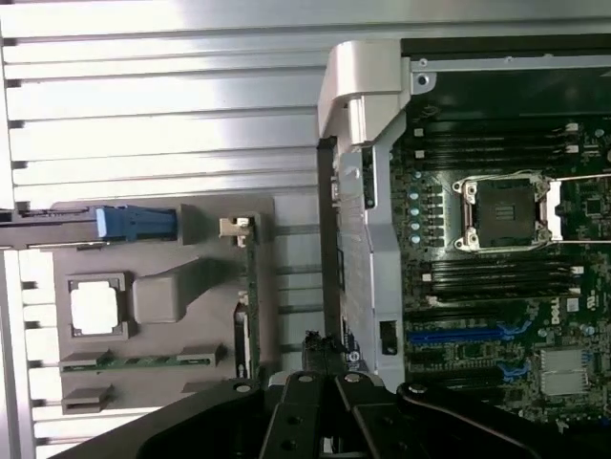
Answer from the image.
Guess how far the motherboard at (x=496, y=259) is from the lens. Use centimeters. 36.5cm
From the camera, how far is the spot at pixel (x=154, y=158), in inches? 14.8in
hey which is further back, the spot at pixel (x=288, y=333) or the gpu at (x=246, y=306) the spot at pixel (x=288, y=333)
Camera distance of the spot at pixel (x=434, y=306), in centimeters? 36.5cm
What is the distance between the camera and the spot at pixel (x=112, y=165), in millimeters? 373mm
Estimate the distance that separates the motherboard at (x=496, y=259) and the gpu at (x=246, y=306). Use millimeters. 244mm
